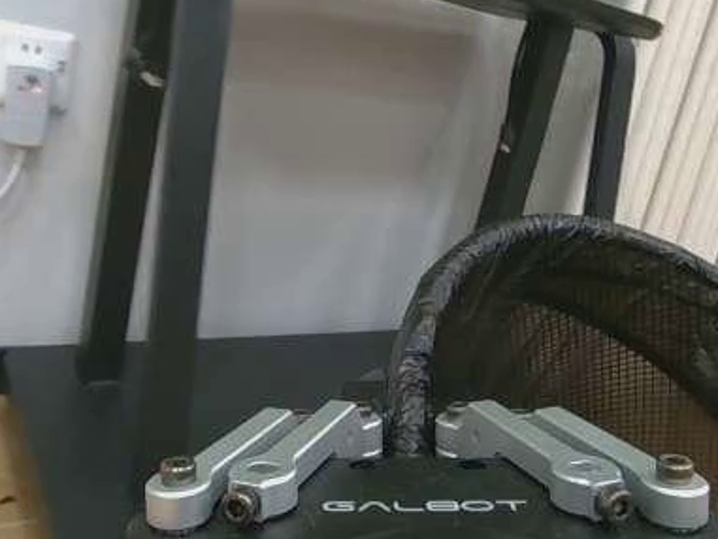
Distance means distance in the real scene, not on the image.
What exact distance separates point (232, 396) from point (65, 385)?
17.7 cm

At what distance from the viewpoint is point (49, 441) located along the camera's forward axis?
27.28 inches

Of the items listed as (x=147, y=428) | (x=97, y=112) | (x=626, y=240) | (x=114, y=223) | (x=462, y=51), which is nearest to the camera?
(x=626, y=240)

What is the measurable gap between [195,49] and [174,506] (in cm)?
49.6

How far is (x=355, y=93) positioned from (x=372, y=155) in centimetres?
9.4

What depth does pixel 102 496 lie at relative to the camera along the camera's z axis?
2.114 ft

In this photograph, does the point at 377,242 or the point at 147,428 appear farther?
the point at 377,242

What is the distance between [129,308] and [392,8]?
0.50m

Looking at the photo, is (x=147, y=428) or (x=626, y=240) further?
(x=147, y=428)

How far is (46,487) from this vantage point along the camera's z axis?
0.64 m

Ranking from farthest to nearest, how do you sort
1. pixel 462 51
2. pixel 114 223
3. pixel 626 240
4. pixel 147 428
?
pixel 462 51
pixel 114 223
pixel 147 428
pixel 626 240

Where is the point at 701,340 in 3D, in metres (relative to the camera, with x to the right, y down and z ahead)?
(0.132, 0.027, 0.287)

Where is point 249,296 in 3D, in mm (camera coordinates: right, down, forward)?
(-148, 36, 1015)

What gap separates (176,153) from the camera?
59.1cm

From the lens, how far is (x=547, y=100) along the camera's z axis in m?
0.97

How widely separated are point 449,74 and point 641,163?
307mm

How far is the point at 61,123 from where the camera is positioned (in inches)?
31.92

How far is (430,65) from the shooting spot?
1009 mm

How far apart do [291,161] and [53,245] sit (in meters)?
0.31

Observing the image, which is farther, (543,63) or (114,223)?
(543,63)

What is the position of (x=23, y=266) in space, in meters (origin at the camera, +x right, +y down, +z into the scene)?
(-0.385, -0.004, 0.853)

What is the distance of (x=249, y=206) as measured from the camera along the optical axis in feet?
3.15

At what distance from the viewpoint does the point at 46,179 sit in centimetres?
82.7
